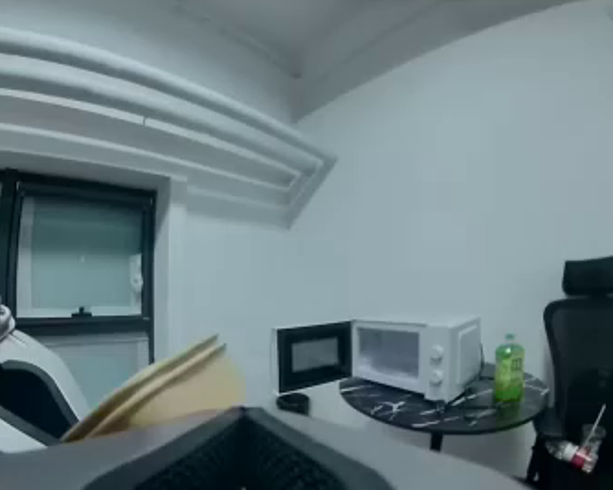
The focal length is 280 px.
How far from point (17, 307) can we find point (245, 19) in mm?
2618

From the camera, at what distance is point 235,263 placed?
185.1 cm

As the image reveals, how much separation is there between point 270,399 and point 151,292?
1207mm

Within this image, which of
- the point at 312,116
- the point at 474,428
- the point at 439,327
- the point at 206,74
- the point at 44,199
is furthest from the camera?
the point at 312,116

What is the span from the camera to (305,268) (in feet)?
6.914

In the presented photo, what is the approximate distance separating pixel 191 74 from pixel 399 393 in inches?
85.79

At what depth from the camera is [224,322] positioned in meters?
1.718

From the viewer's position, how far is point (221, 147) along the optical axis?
1.711 metres

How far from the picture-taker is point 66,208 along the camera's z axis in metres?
1.254

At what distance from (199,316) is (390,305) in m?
1.173

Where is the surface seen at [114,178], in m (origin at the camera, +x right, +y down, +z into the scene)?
(-1.113, -0.419, 1.376)

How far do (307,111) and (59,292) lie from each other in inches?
88.75

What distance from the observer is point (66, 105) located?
0.996m

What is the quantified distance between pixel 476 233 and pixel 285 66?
6.960 feet

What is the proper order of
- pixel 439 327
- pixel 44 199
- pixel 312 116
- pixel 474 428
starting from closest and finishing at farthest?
pixel 474 428 → pixel 439 327 → pixel 44 199 → pixel 312 116

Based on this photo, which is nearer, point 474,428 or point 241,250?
point 474,428

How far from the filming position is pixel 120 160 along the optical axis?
129.8 centimetres

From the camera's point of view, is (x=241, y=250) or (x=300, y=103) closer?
(x=241, y=250)

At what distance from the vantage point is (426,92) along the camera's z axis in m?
1.606

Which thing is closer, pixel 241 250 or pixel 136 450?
pixel 136 450

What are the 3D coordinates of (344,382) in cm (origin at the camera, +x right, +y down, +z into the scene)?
(16.3, 53.7, 103.0)

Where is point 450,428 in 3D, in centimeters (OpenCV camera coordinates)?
(41.0, 47.8, 64.1)

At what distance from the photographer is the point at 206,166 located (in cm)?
177.2
